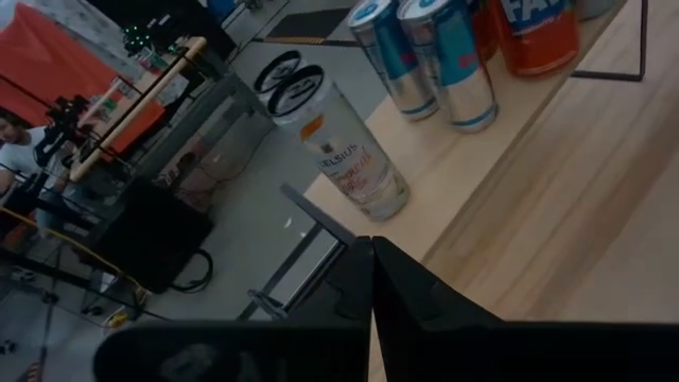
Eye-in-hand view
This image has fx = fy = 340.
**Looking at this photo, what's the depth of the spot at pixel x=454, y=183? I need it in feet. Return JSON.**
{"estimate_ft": 1.1}

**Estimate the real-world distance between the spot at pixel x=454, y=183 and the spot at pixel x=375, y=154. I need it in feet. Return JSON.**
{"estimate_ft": 0.3}

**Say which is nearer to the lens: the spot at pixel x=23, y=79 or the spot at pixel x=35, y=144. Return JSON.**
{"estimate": "spot at pixel x=35, y=144"}

